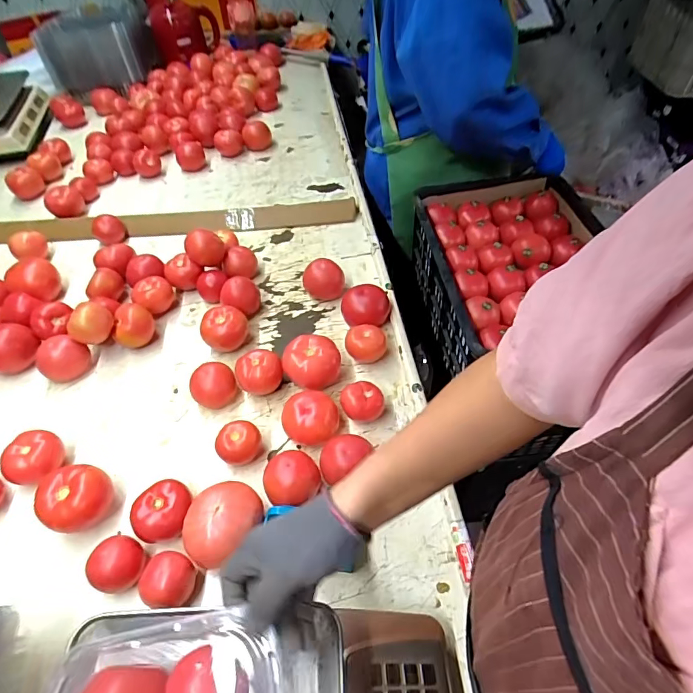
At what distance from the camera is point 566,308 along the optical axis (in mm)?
272

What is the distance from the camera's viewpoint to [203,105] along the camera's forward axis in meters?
1.343

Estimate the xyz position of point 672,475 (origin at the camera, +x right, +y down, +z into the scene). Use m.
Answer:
(0.133, 0.053, 0.182)

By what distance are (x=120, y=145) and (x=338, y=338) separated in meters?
0.861

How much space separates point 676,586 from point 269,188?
1.080 meters

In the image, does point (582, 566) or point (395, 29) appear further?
point (395, 29)

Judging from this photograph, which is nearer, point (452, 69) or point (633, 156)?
point (452, 69)

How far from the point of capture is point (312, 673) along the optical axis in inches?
14.85

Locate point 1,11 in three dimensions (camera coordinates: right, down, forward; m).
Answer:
(-1.392, -1.353, 1.798)

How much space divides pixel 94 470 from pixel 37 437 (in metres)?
0.110

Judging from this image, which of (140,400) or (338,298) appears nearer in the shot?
(140,400)

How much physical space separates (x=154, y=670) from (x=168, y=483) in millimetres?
233

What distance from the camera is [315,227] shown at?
955 millimetres

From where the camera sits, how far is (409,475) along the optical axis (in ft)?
1.176

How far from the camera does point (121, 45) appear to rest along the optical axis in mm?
1517

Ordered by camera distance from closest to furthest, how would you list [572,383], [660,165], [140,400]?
[572,383] → [140,400] → [660,165]

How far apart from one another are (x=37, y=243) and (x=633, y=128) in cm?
199.9

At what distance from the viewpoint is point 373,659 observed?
1.348ft

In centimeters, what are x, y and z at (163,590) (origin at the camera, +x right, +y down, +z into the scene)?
(-20.2, 26.9, 49.0)

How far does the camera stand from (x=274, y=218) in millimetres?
978

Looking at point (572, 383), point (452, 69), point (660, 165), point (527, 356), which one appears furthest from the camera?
point (660, 165)

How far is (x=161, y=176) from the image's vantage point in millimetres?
1166

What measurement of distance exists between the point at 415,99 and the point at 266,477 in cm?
76.3
